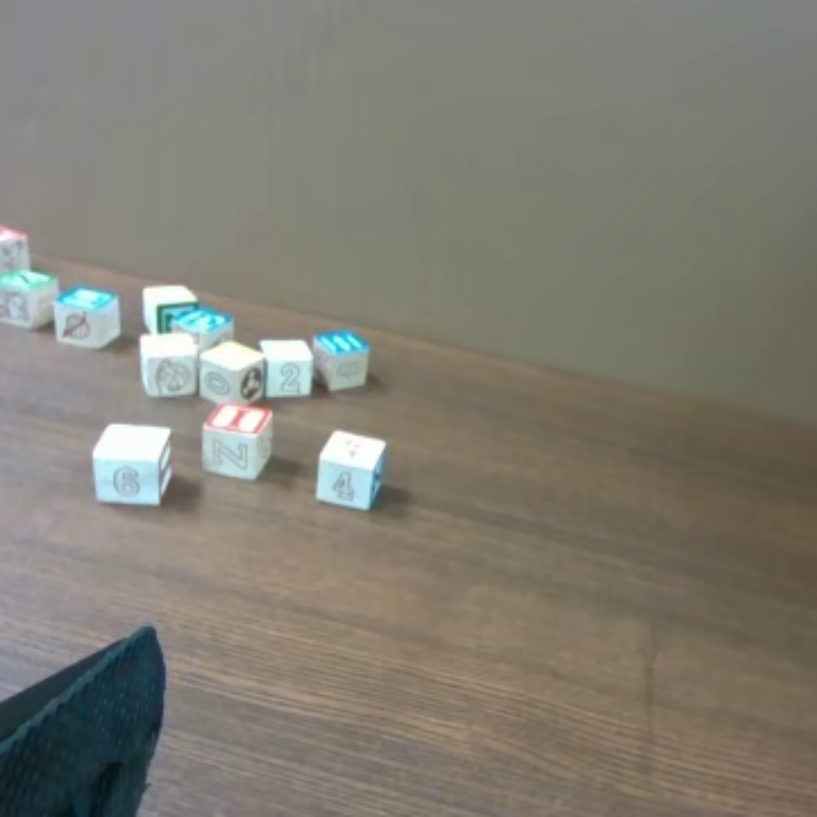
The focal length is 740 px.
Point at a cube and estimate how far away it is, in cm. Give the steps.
Pixel: (130, 452)
Endpoints: (132, 425), (132, 502)
Span in pixels = 502 - 425 = 77 px
Physical span: about 3.9 cm
Depth = focal length * physical span / span in pixels = 740 * 3.9 / 77 = 37.5 cm
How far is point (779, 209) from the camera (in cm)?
56.2
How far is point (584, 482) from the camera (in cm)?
48.0
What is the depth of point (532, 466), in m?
0.485
